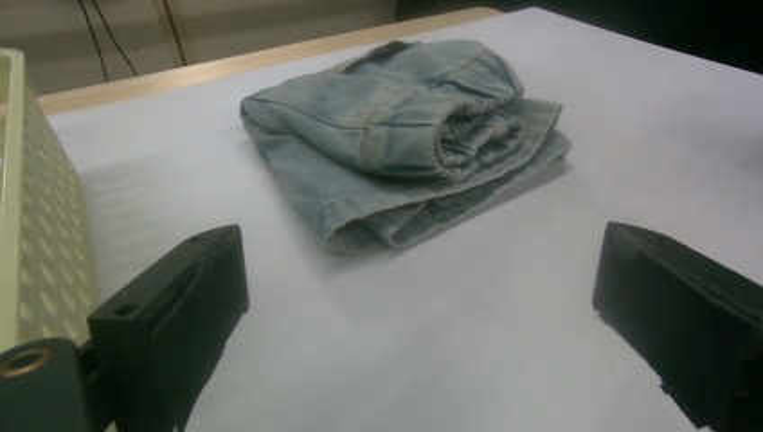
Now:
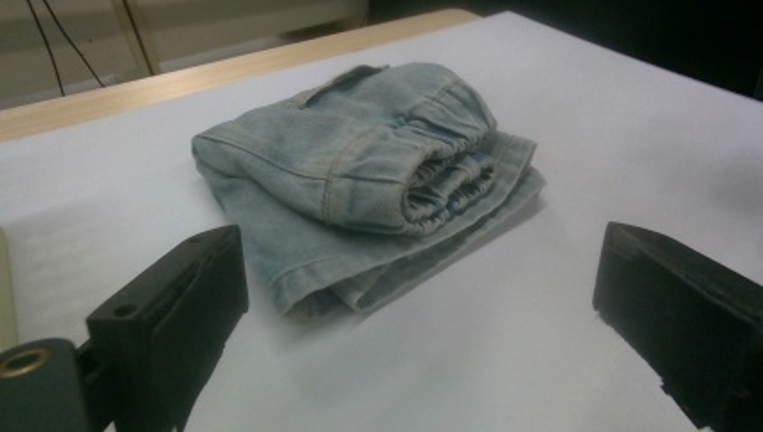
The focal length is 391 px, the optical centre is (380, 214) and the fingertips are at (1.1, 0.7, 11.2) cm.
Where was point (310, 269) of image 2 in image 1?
[350, 201]
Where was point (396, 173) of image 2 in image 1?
[430, 118]
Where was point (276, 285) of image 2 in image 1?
[319, 215]
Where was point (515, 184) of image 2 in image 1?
[541, 144]
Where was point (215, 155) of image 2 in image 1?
[262, 114]
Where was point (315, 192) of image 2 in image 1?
[354, 140]
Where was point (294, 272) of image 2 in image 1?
[335, 204]
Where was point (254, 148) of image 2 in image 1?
[298, 104]
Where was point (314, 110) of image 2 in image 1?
[352, 75]
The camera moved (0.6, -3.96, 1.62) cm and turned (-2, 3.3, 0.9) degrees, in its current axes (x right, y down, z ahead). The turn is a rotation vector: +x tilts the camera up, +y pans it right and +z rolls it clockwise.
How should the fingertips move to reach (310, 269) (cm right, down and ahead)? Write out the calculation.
Match in image 1: (350, 201)
Lens distortion: small
With the camera's turn undone = (350, 201) rotated by (2, -3.3, -0.9) degrees = (327, 188)
Shift in y = 188 - 269 = -81 px
Pixels from centre = 188 - 214 = -26 px
Depth = (focal length * move down - pixels from centre * move ahead) / shift = (391 * (-3.96) - (-26) * 1.62) / (-81) = (-1548.36 - (-42.12)) / (-81) = -1506.24 / (-81) = 18.6 cm
Right of the camera = (x - centre x) * depth / focal length = (310 - 380) * 18.6 / 391 = -3.3 cm
Down from the camera = (y - centre y) * depth / focal length = (269 - 214) * 18.6 / 391 = 2.6 cm
From the fingertips = (right, down, depth) - fingertips = (-3.3, 2.6, 18.6) - (1.1, 0.7, 11.2) = (-4.4, 1.9, 7.4) cm
Between the fingers? no
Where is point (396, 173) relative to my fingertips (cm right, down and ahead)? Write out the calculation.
Match in image 1: (430, 118)
Lens distortion: small
With the camera's turn undone = (430, 118) rotated by (2, -3.3, -0.9) degrees = (406, 103)
Shift in y = 103 - 173 = -70 px
Pixels from centre = 103 - 214 = -111 px
Depth = (focal length * move down - pixels from centre * move ahead) / shift = (391 * (-3.96) - (-111) * 1.62) / (-70) = (-1548.36 - (-179.82)) / (-70) = -1368.54 / (-70) = 19.6 cm
Right of the camera = (x - centre x) * depth / focal length = (396 - 380) * 19.6 / 391 = 0.8 cm
Down from the camera = (y - centre y) * depth / focal length = (173 - 214) * 19.6 / 391 = -2.1 cm
From the fingertips = (right, down, depth) - fingertips = (0.8, -2.1, 19.6) - (1.1, 0.7, 11.2) = (-0.3, -2.8, 8.4) cm
Between the fingers? no
